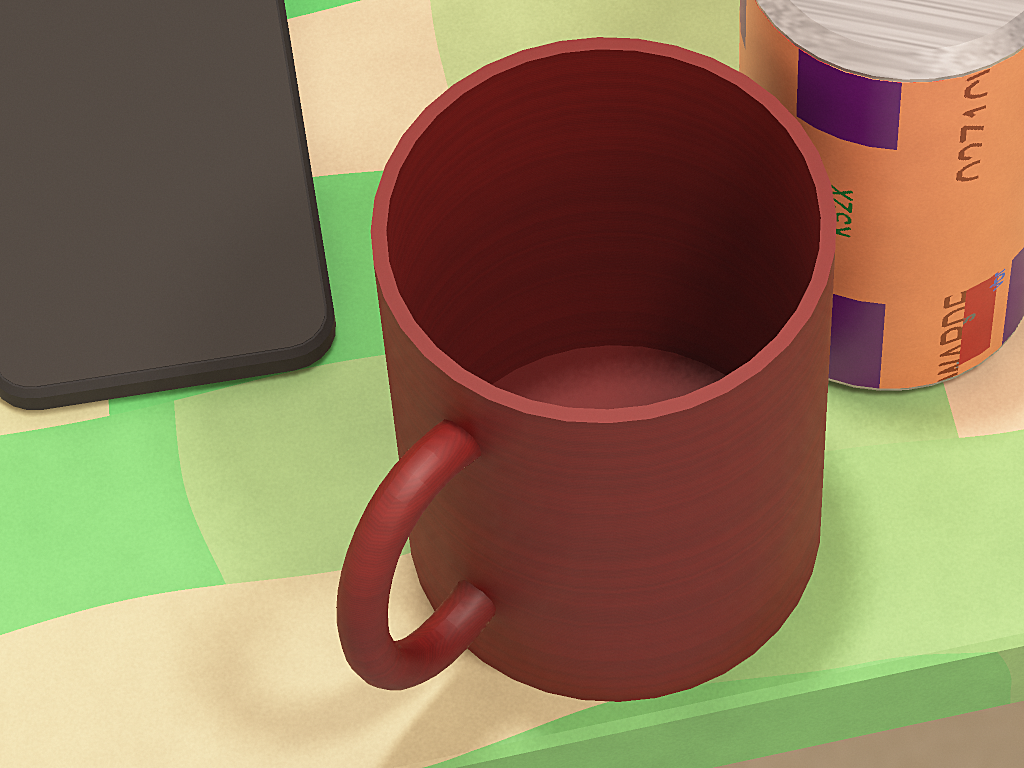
**What's the z-distance of the mug seen at 597,296 from the camera? [millimeters] No need to be exact. Use a full sentence.**
In camera coordinates, the mug seen at 597,296 has a depth of 837 mm.

**What is the Euclidean distance between the mug seen at 597,296 and the spot at 42,470? [millimeters] No need to be exact. Use a full sentence.**
As the crow flies, the mug seen at 597,296 to the spot at 42,470 is 127 mm.

**Let me know whether the spot at 440,235 is farther from the camera than 600 mm. Answer yes or no.**
Yes

**How far off is the spot at 759,420 from whoever took this picture? [millimeters] No need to be exact. Use a full sentence.**
The spot at 759,420 is at a depth of 736 mm.

**Give the depth of the spot at 942,103 relative to the camera. [millimeters] No need to be exact. Use a full sentence.**
Seen from the camera, the spot at 942,103 lies at a depth of 755 mm.

**the depth at the spot at 819,242? [millimeters] No need to be exact. Use a full sentence.**
The depth of the spot at 819,242 is 746 mm.

